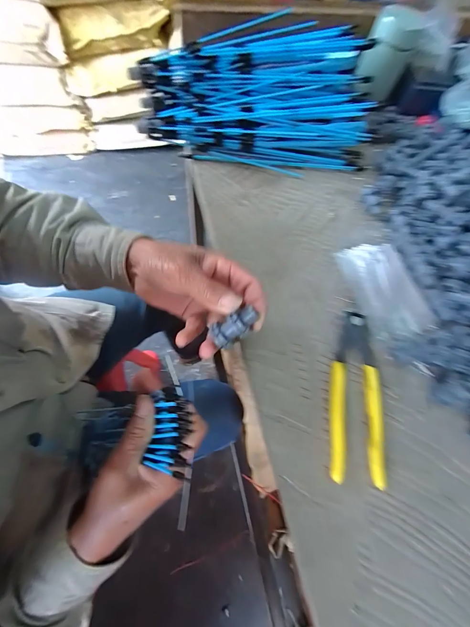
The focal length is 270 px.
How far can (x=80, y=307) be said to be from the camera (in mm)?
458

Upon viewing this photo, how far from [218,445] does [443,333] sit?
37.2cm

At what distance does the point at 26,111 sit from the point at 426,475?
5.466 ft

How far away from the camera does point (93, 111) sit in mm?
1180

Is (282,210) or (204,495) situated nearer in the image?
(282,210)

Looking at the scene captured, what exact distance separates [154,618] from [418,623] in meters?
0.915

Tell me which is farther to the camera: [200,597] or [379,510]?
[200,597]

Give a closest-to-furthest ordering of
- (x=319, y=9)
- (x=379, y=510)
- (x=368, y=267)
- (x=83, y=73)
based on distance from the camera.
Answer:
1. (x=379, y=510)
2. (x=368, y=267)
3. (x=319, y=9)
4. (x=83, y=73)

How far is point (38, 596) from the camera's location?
0.204 m

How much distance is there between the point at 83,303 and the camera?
18.21 inches

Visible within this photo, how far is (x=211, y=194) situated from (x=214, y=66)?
164 millimetres

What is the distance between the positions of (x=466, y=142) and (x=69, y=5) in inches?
50.31

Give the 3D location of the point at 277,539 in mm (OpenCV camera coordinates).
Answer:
(114, 604, 726)

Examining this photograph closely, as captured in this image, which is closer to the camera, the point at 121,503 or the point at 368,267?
the point at 121,503

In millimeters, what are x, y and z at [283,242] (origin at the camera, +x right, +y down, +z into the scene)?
(60, -88, 338)

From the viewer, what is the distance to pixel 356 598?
0.216 metres

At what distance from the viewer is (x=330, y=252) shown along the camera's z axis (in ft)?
1.120

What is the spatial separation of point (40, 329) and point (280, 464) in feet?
1.158

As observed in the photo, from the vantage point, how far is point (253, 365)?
0.279 m

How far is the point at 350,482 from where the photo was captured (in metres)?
0.249

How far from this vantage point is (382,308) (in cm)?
31.5

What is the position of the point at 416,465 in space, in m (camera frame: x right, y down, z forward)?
(0.174, 0.146, 0.261)

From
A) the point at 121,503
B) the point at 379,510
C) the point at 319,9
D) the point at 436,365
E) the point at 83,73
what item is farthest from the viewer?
the point at 83,73
